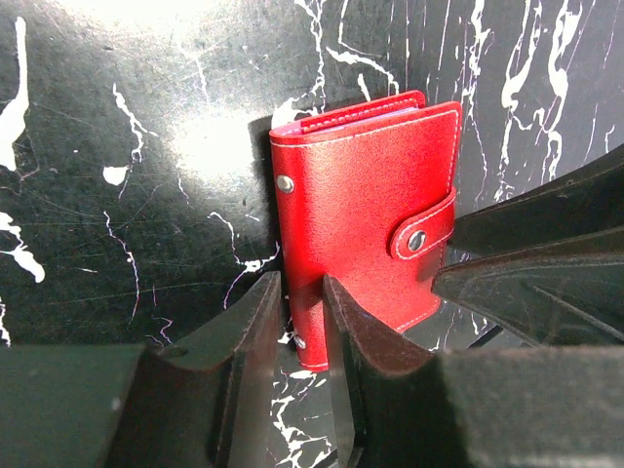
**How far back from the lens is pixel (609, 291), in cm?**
Somewhere near 13.4cm.

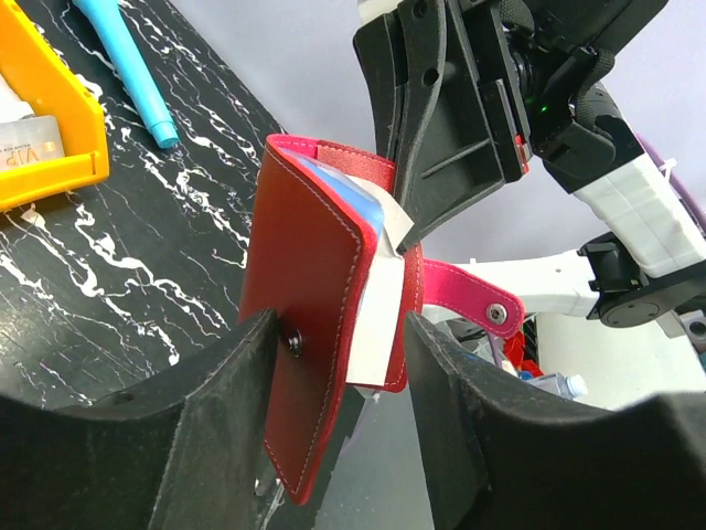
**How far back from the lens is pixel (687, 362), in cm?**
Somewhere near 234.0cm.

